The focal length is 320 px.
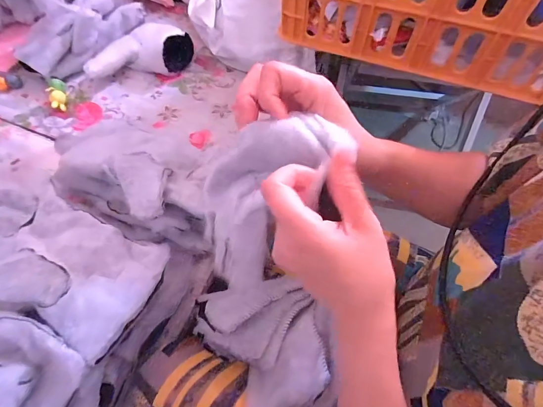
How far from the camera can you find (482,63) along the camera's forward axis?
42.8 cm

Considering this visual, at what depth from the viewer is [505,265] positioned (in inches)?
8.86

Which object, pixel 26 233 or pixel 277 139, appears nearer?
pixel 277 139

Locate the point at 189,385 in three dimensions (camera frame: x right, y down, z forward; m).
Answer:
(-0.083, 0.185, 0.325)

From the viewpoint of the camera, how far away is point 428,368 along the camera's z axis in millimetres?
265

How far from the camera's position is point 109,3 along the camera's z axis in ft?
2.053

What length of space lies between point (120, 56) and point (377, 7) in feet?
1.555

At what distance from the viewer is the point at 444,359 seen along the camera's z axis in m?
0.246

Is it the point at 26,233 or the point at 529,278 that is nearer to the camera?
the point at 529,278

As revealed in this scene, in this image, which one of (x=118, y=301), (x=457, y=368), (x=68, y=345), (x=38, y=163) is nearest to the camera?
(x=457, y=368)

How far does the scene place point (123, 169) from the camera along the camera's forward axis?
38.3 centimetres

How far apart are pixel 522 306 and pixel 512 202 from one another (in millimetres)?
87

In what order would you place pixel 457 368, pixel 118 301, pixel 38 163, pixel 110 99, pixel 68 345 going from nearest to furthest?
1. pixel 457 368
2. pixel 68 345
3. pixel 118 301
4. pixel 38 163
5. pixel 110 99

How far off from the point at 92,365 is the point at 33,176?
0.365m

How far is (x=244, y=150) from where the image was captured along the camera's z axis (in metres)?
0.254

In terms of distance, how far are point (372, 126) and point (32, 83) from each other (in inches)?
39.83

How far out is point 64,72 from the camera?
0.620m

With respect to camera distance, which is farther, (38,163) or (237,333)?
(38,163)

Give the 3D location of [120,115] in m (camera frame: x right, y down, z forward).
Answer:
(-0.281, -0.164, 0.597)

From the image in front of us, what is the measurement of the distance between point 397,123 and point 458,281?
40.16 inches

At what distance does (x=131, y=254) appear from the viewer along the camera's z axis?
0.367 m

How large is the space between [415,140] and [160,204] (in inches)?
42.52

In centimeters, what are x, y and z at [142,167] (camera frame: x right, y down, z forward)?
(-15.6, -4.3, 38.7)
